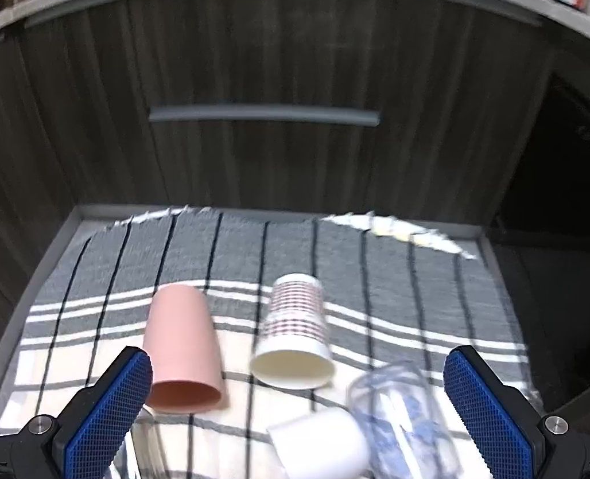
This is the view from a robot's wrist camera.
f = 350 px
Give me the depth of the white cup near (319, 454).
around 0.215 m
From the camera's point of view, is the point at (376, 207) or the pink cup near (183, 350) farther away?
the point at (376, 207)
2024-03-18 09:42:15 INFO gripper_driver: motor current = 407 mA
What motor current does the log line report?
The log line reports a motor current of 407 mA.
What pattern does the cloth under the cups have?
Stripes crossing in a check
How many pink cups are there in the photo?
There is one pink cup.
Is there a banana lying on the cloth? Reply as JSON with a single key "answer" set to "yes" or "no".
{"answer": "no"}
